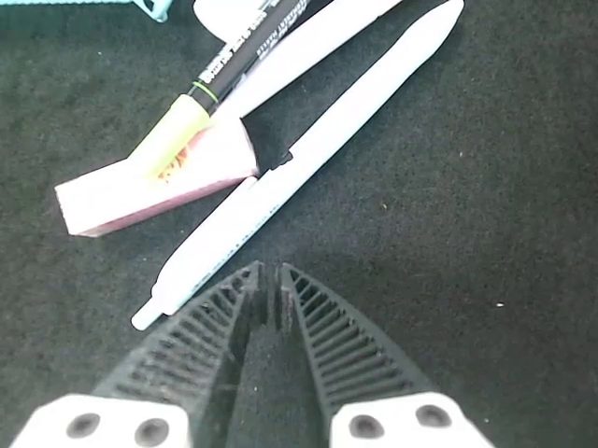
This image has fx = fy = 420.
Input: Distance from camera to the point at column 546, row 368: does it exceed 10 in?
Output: no
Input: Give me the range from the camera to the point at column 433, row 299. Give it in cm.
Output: 13.5 cm
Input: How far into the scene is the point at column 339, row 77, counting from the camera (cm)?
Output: 14.2 cm
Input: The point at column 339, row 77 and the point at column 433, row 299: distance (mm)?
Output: 79 mm
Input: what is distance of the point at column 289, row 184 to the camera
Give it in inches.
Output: 5.2 in
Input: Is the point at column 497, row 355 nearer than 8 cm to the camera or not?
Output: no
